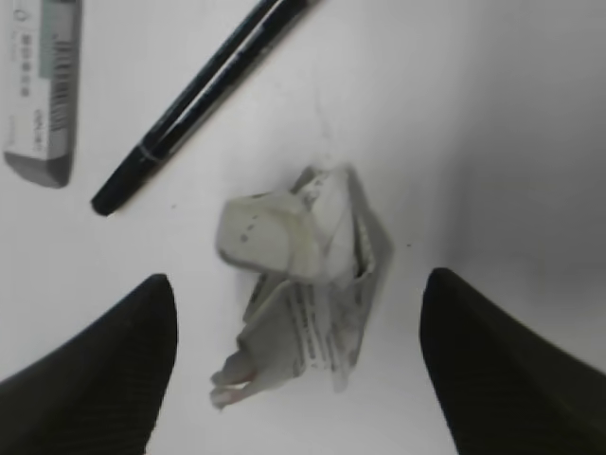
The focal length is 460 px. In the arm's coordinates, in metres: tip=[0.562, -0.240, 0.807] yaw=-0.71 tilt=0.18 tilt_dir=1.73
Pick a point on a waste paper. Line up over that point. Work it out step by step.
Waste paper: pixel (303, 285)
Going straight down, the gripper lands at: (303, 296)
Error right in the image ≈ 0.000 m
Error up in the image ≈ 0.003 m
Image right, in the arm's axes = (cos(yaw), sin(yaw)) = (cos(-0.71), sin(-0.71)) = (0.758, -0.652)
Image up, in the arm's axes = (-sin(yaw), cos(yaw)) = (0.652, 0.758)
Move = error right × image right + error up × image up = 0.000 × (0.758, -0.652) + 0.003 × (0.652, 0.758) = (0.002, 0.002) m
Goal = tip + move = (0.562, -0.240) + (0.002, 0.002) = (0.564, -0.238) m
Distance to move = √(0.002² + 0.002²) = 0.003 m
Already lined up (within 0.02 m)? 0.003 < 0.02, so yes
